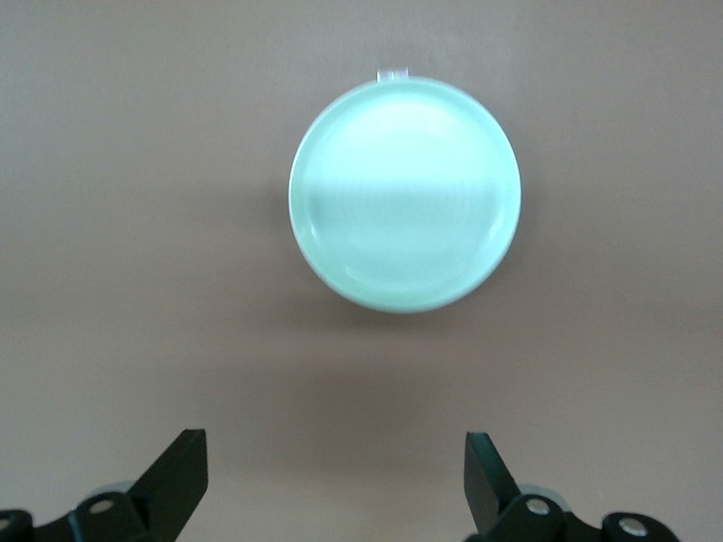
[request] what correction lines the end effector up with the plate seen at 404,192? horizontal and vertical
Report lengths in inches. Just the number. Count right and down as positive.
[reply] [1.7, -4.5]
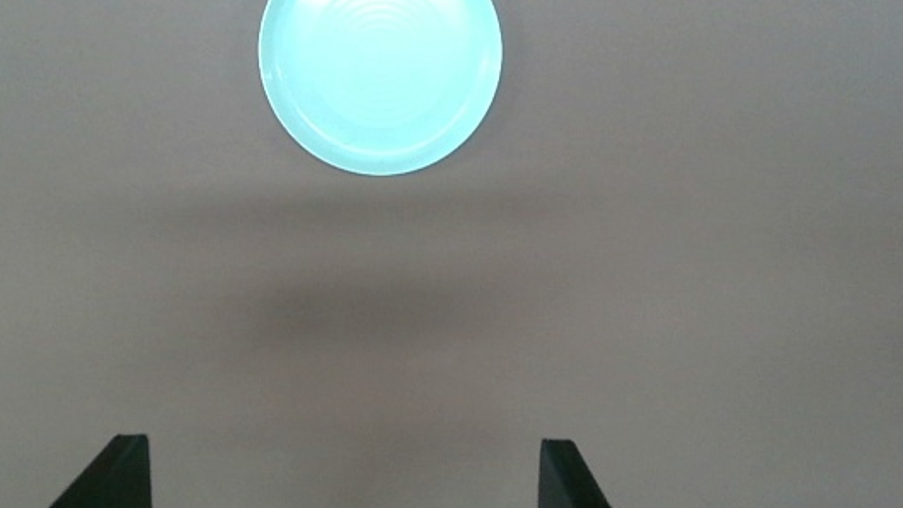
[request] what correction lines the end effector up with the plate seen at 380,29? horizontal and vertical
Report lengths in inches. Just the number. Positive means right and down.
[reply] [0.1, -6.5]
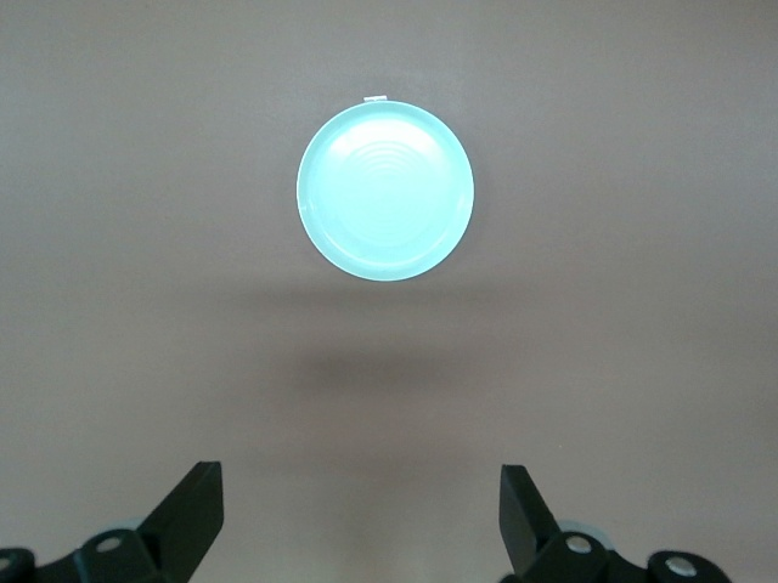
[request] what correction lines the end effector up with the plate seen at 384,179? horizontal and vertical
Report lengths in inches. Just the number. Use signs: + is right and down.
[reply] [0.0, -6.2]
